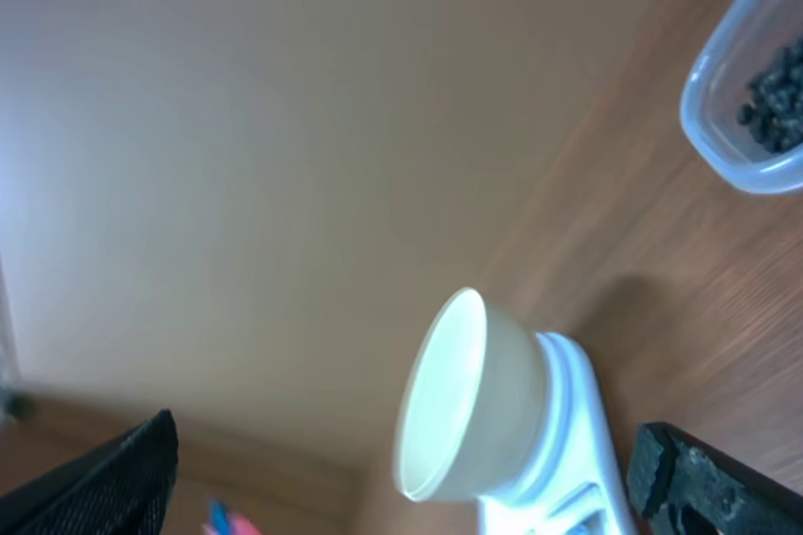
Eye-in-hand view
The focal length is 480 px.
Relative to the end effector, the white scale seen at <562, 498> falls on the right.
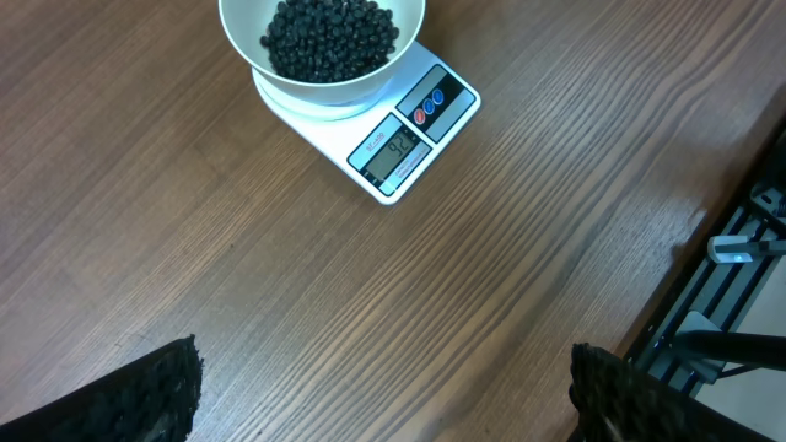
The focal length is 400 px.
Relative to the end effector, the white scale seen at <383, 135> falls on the left.
